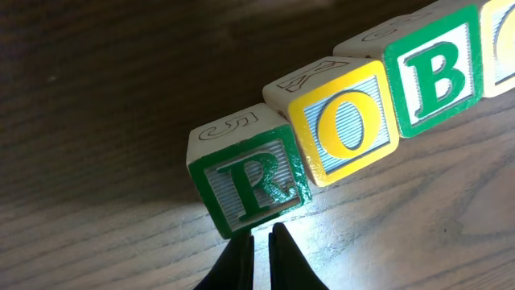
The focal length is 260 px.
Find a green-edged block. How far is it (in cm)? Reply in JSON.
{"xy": [249, 176], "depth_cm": 7.1}
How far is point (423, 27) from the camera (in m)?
0.070
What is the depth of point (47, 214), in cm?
9.4
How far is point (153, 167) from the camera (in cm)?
9.7
